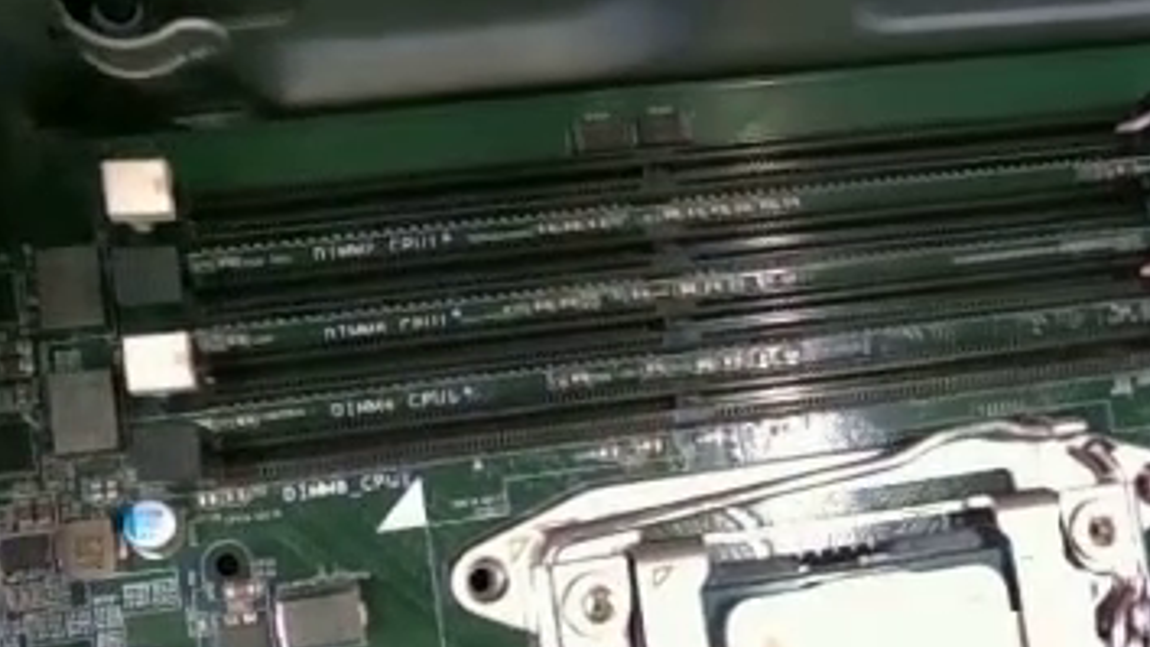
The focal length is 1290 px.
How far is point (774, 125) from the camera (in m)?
0.174
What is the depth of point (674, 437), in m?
0.169
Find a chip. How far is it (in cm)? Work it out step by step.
Location: (79, 398)
Edges: (79, 370), (86, 455)
Apparent size = √((86 - 79)² + (455 - 370)²) = 85 px
Actual size ≈ 1.0 cm
Depth = focal length · actual size / apparent size = 1290 · 1.0 / 85 = 15.2 cm
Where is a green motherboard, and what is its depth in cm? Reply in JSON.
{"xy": [433, 323], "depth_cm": 16.6}
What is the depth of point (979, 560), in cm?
16.8
